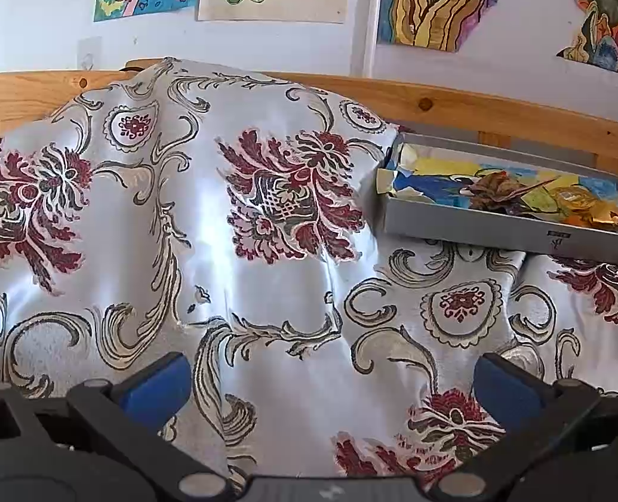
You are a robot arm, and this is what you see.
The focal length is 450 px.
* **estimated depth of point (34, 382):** 20.1cm
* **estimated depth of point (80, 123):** 37.1cm
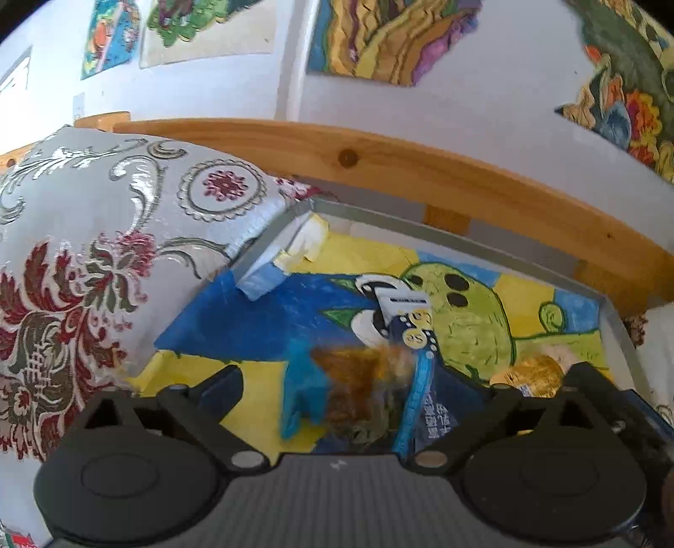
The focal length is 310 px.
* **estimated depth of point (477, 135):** 29.0cm
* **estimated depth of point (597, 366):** 21.5cm
